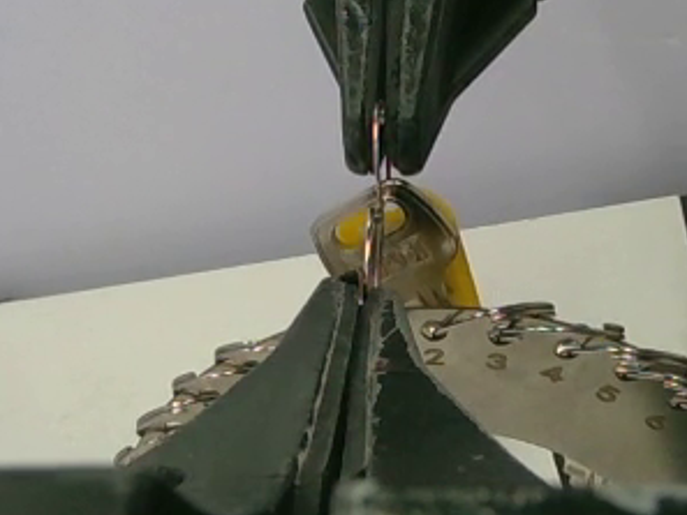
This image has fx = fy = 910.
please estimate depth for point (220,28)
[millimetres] 749 millimetres
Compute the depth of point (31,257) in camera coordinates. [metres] 0.929 metres
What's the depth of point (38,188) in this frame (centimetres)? 87.9 centimetres
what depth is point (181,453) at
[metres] 0.083 metres
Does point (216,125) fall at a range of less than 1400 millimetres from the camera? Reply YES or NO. YES
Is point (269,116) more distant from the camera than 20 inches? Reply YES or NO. YES
